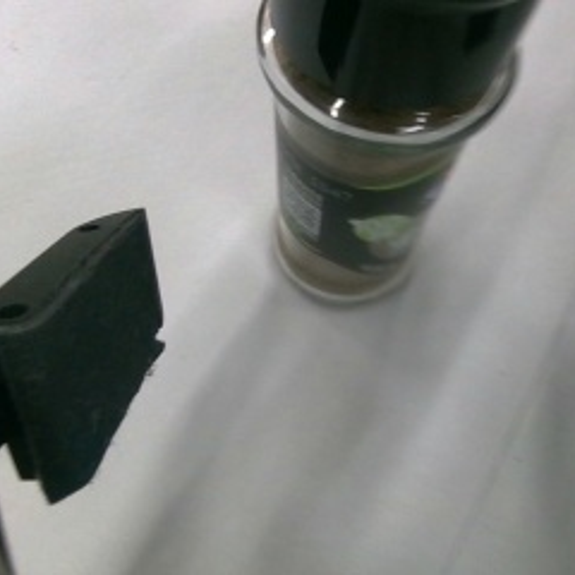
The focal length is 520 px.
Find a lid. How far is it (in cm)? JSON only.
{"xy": [401, 53], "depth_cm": 6.5}
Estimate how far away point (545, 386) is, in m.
0.144
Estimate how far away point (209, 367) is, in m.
0.138
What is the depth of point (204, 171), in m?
0.159
